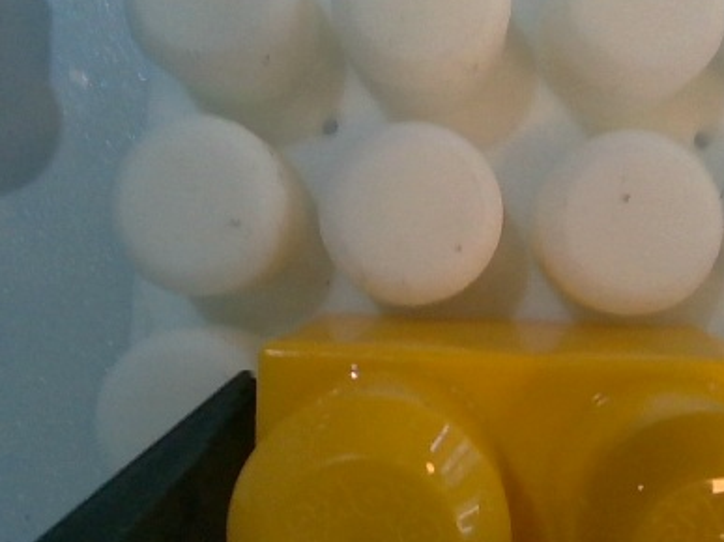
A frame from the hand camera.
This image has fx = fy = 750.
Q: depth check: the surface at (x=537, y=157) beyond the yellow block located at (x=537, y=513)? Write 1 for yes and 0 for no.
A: 1
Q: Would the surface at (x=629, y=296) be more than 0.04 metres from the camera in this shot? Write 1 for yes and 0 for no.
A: 1
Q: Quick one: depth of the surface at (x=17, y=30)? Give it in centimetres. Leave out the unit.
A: 14
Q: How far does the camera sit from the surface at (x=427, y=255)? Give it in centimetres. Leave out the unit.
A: 10
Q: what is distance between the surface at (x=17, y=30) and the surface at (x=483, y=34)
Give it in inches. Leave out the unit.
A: 3
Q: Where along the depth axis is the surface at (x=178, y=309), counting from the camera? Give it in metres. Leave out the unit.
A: 0.12
